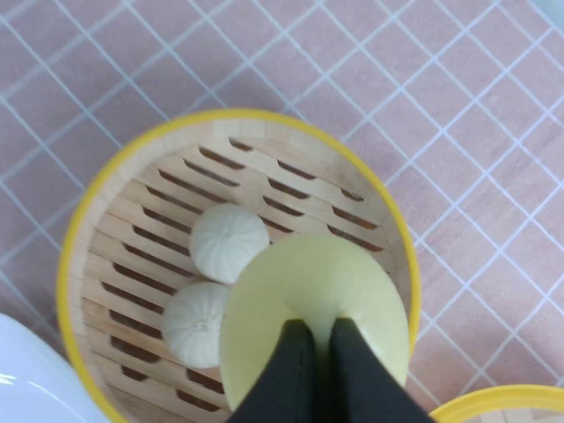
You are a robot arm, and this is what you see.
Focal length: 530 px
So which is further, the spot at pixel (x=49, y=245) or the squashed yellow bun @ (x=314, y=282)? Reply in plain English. Of the two, the spot at pixel (x=49, y=245) and the squashed yellow bun @ (x=314, y=282), the farther is the spot at pixel (x=49, y=245).
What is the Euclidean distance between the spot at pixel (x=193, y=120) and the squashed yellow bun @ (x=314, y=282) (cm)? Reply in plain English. The Euclidean distance from the spot at pixel (x=193, y=120) to the squashed yellow bun @ (x=314, y=282) measures 25.6 centimetres.
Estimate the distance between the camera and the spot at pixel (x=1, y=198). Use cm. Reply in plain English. The distance from the camera to the spot at pixel (x=1, y=198) is 39.9 centimetres.
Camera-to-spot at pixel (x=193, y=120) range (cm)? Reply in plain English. The camera sees the spot at pixel (x=193, y=120) at a depth of 35.4 centimetres.
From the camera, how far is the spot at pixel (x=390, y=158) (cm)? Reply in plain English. The distance between the camera and the spot at pixel (x=390, y=158) comes out to 42.2 centimetres.
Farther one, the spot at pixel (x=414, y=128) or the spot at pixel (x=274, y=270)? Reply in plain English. Comparing the spot at pixel (x=274, y=270) and the spot at pixel (x=414, y=128), the more distant object is the spot at pixel (x=414, y=128).
